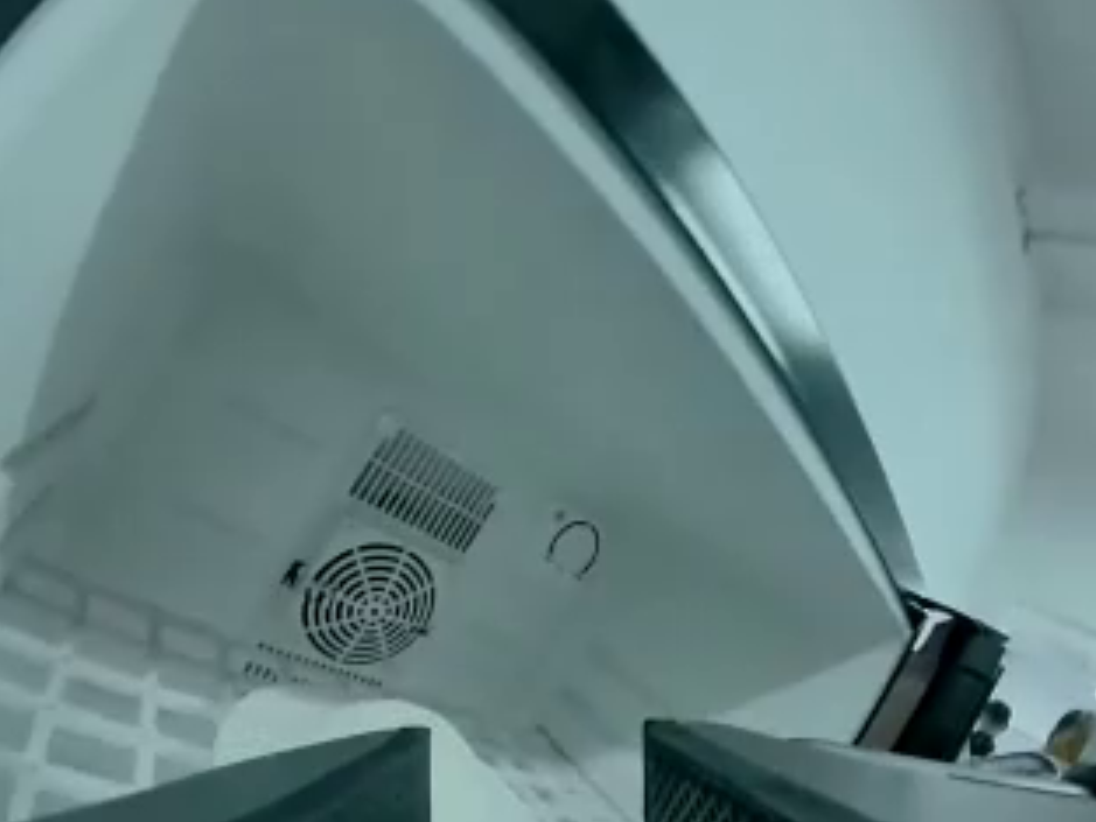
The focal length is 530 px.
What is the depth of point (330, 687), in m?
0.293
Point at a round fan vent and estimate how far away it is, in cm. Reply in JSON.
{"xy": [358, 610], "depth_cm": 28.8}
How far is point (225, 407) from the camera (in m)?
0.231
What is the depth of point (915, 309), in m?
0.848
